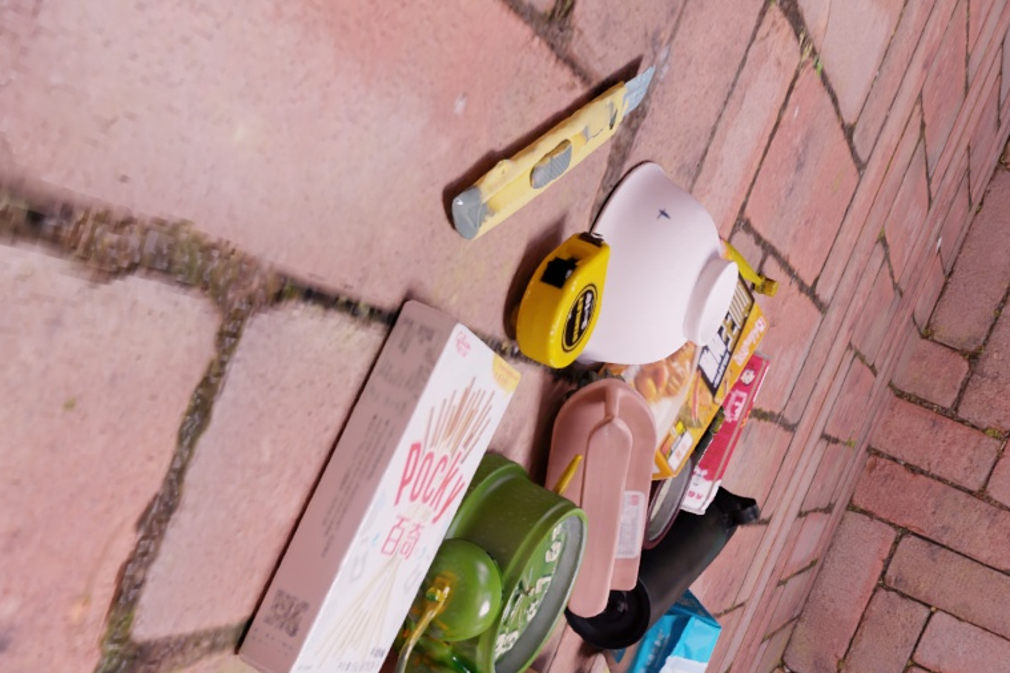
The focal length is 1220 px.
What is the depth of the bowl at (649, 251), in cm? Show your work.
Edges: (650, 161), (650, 364)
Real size parallel to the image plane ≈ 11.2 cm
Size in pixels = 364 - 161 = 203 px
Distance = focal length * real size / size in pixels = 1220 * 11.2 / 203 = 67.3 cm
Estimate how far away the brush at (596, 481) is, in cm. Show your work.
Edges: (613, 379), (582, 618)
Real size parallel to the image plane ≈ 13.9 cm
Size in pixels = sqrt((613 - 582)^2 + (618 - 379)^2) = 241 px
Distance = focal length * real size / size in pixels = 1220 * 13.9 / 241 = 70.4 cm
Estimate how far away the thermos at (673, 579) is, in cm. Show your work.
Edges: (584, 643), (748, 497)
Real size parallel to the image plane ≈ 17.0 cm
Size in pixels = sqrt((748 - 584)^2 + (643 - 497)^2) = 220 px
Distance = focal length * real size / size in pixels = 1220 * 17.0 / 220 = 94.3 cm
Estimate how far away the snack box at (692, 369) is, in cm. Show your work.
Edges: (724, 241), (656, 479)
Real size parallel to the image plane ≈ 15.6 cm
Size in pixels = sqrt((724 - 656)^2 + (479 - 241)^2) = 248 px
Distance = focal length * real size / size in pixels = 1220 * 15.6 / 248 = 76.7 cm
